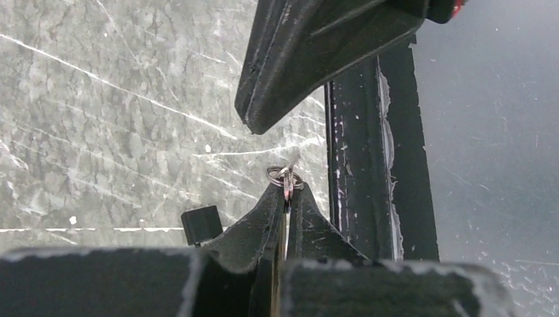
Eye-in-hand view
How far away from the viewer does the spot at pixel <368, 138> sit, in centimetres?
~43.6 cm

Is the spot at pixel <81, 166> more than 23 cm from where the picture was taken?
yes

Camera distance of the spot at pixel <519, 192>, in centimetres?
~45.1 cm

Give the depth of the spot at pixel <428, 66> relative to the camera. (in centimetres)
~47.6 cm

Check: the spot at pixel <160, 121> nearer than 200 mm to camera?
no

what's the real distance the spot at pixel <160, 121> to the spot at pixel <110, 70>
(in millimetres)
~79 mm

